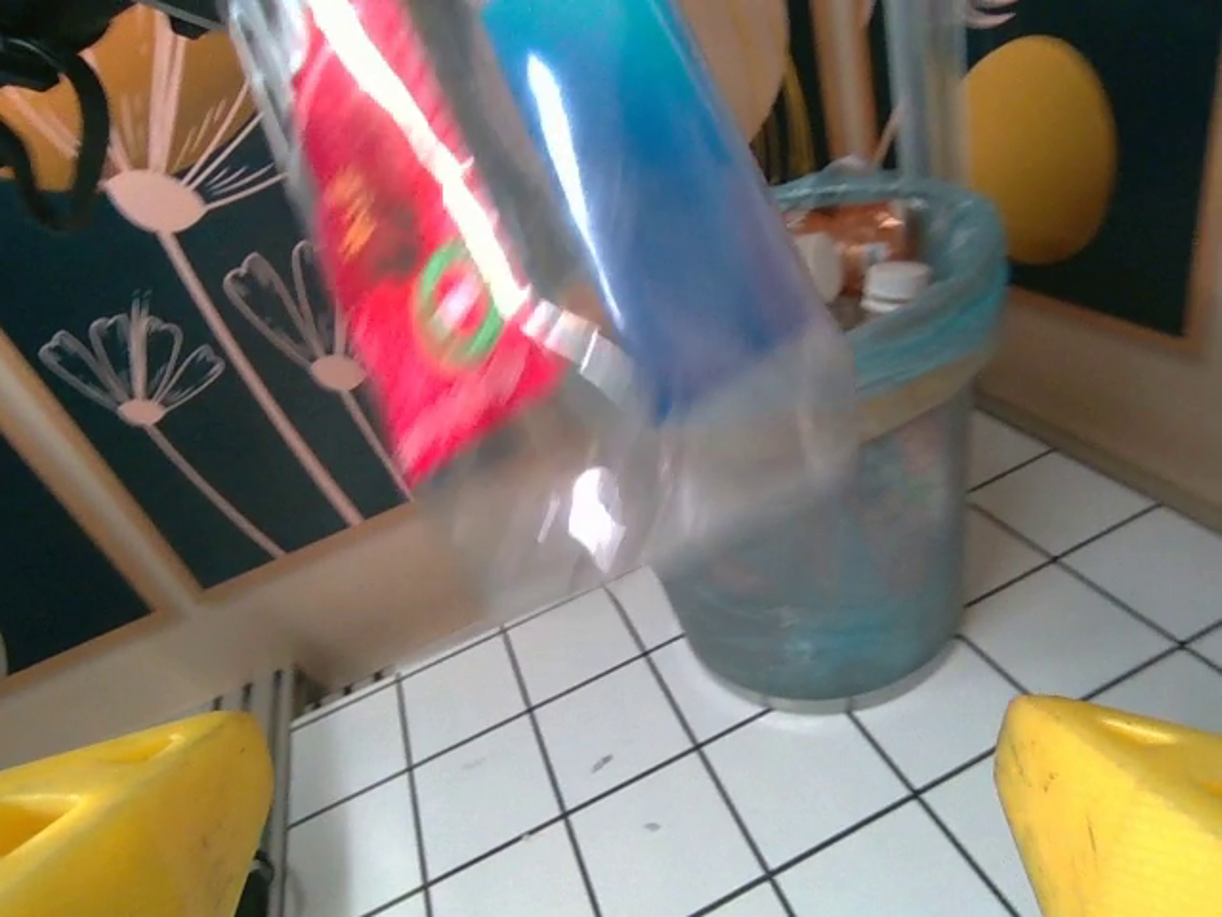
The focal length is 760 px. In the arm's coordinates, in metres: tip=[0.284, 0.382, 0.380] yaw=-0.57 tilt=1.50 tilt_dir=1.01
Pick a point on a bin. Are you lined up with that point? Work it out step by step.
Bin: pixel (829, 602)
Where the gripper would land if it went straight down: below the image
Offset right in the image ≈ 0.065 m
Offset up in the image ≈ 0.272 m
Image right, in the arm's axes = (cos(yaw), sin(yaw)) = (cos(-0.57), sin(-0.57)) = (0.842, -0.540)
Image up, in the arm's axes = (-sin(yaw), cos(yaw)) = (0.540, 0.842)
Move = offset right · image right + offset up · image up = 0.065 · (0.842, -0.540) + 0.272 · (0.540, 0.842) = (0.202, 0.194) m
Target = tip + move = (0.284, 0.382) + (0.202, 0.194) = (0.486, 0.576) m
Length of the move = √(0.202² + 0.194²) = 0.280 m
Lined up (within 0.02 m)? 0.280 ≥ 0.02, so no
